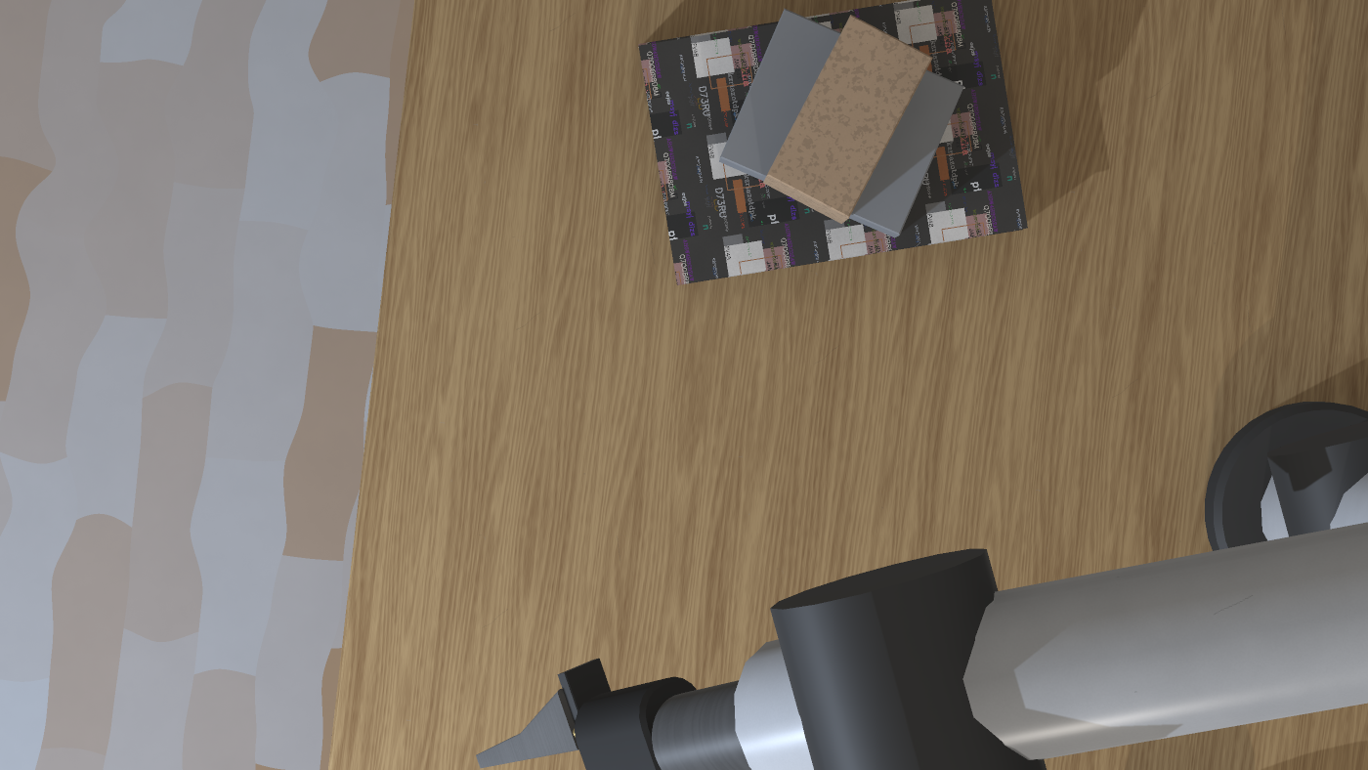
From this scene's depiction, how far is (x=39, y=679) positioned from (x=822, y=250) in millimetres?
981

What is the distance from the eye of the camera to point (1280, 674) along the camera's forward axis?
3.738ft

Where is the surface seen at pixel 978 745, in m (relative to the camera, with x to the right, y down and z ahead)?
(0.116, 0.142, 1.164)

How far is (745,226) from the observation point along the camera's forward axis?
160.5cm

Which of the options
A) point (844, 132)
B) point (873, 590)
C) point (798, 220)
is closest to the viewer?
point (873, 590)

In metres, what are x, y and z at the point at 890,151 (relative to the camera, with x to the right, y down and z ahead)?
(0.109, -0.123, 1.566)

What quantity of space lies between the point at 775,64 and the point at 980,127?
12.3cm

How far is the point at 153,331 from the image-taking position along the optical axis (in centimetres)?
233.0

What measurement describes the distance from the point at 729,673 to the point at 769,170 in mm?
301

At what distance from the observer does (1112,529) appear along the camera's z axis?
64.20 inches

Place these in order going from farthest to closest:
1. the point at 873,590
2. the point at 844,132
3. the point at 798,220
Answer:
the point at 798,220
the point at 844,132
the point at 873,590

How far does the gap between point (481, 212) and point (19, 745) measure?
2.955 feet

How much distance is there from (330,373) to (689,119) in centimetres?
79.0

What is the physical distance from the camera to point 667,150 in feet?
5.26

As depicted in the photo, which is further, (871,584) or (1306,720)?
(1306,720)

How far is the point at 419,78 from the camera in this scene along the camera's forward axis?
162.8 cm

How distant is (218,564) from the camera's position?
7.651 ft

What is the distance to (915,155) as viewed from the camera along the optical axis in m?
1.57

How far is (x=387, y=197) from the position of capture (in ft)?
7.64

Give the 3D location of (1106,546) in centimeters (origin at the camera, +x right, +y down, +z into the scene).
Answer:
(23.3, 8.9, 163.1)

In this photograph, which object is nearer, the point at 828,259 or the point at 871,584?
the point at 871,584

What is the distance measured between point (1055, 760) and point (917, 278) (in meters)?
0.28
